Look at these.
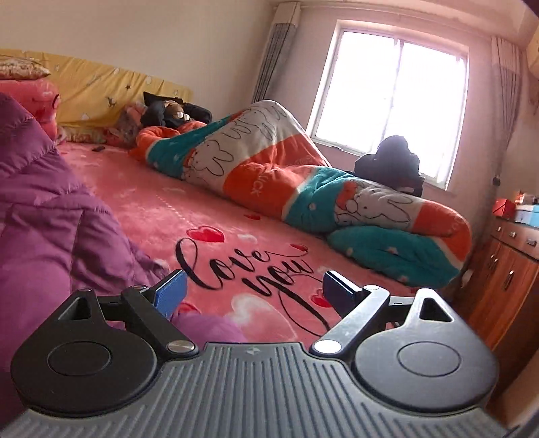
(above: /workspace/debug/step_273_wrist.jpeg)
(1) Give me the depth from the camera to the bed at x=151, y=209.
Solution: Roughly 44.4 centimeters from the viewpoint.
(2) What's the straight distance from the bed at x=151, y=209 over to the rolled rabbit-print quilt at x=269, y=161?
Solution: roughly 40.3 centimeters
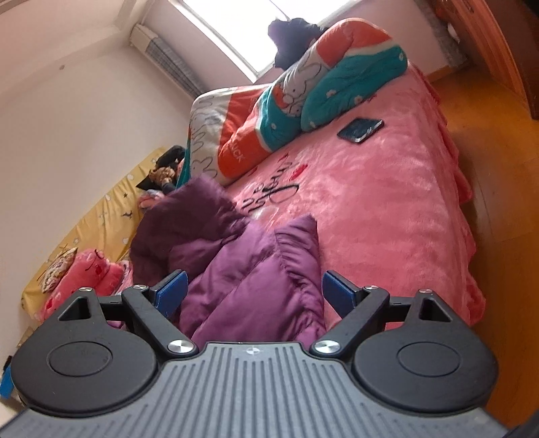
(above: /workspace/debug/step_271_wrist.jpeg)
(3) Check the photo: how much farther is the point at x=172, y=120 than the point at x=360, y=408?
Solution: Estimated 202.6 centimeters.
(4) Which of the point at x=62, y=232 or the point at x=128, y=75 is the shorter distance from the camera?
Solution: Pretty sure it's the point at x=62, y=232.
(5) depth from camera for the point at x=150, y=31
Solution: Maybe 170.9 centimeters.
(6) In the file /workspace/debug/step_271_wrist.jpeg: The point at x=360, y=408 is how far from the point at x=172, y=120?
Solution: I get 244.7 centimeters.
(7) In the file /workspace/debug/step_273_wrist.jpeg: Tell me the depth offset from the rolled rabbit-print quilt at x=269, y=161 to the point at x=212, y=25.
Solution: by 80.9 centimeters
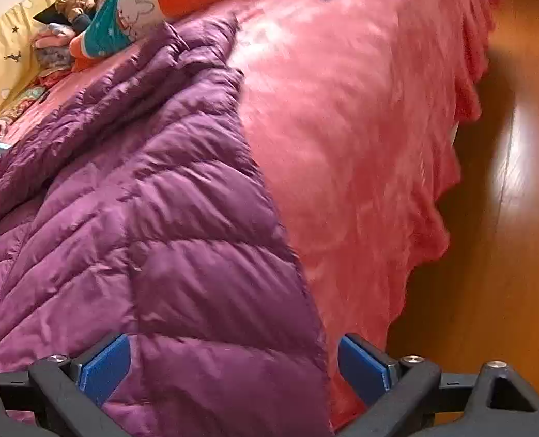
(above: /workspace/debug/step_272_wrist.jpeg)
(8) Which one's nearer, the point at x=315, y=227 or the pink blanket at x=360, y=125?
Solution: The point at x=315, y=227 is closer to the camera.
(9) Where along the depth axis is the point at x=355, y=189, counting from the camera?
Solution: Close to 34.0 centimeters.
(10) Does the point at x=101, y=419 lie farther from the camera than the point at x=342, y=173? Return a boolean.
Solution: False
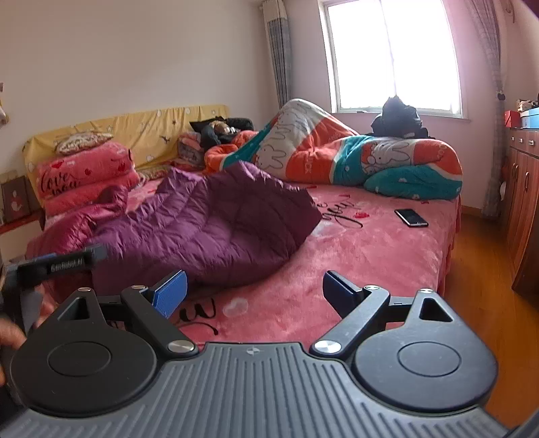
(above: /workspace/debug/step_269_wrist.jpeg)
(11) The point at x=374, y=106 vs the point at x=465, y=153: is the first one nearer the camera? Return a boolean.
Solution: False
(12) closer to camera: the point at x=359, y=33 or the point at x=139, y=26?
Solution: The point at x=139, y=26 is in front.
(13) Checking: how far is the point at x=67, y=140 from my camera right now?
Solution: It's about 96.7 centimeters away.
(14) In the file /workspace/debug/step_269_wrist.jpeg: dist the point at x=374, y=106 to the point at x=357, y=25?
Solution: Best guess: 81.8 centimeters.
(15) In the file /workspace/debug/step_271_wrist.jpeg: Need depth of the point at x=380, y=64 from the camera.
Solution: Roughly 46.0 centimeters from the viewpoint.
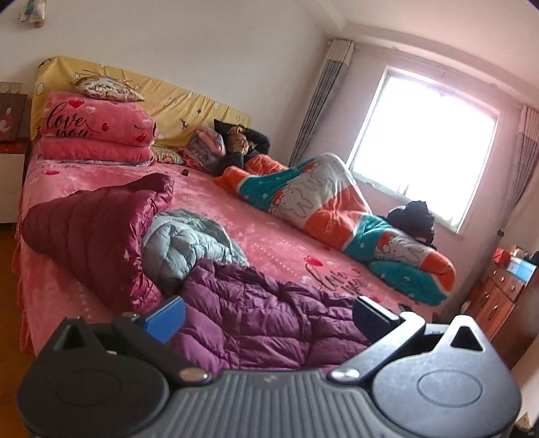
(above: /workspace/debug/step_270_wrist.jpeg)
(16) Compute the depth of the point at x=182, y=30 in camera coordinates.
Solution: Roughly 139.1 centimeters.
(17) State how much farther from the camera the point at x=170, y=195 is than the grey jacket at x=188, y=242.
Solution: Just about 7.8 centimeters.
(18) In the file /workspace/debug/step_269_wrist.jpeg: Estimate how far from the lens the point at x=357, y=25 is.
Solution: Around 167.1 centimeters.
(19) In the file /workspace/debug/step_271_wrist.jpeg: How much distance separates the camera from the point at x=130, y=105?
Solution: The point at x=130, y=105 sits about 182.5 centimeters away.
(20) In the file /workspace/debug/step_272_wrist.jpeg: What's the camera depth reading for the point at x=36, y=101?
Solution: Approximately 143.5 centimeters.
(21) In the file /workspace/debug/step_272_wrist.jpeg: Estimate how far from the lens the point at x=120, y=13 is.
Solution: It's about 98.9 centimeters away.
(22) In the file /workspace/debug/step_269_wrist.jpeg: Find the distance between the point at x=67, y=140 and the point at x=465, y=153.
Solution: Straight line: 271.2 centimeters.
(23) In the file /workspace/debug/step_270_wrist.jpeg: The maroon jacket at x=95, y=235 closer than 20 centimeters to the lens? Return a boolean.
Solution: False
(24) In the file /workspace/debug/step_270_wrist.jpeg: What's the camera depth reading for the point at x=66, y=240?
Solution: Maybe 32.2 centimeters.
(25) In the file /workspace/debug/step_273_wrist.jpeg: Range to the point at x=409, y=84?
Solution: Looks like 154.9 centimeters.
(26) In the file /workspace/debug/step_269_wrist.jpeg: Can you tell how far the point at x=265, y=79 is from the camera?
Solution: 235.8 centimeters from the camera.
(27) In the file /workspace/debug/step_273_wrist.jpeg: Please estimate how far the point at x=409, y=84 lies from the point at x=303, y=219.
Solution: I'd say 177.7 centimeters.
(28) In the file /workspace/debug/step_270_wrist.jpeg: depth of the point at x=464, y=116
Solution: It's 178.7 centimeters away.
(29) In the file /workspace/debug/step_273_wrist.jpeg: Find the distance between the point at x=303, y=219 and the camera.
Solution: Somewhere near 63.5 centimeters.
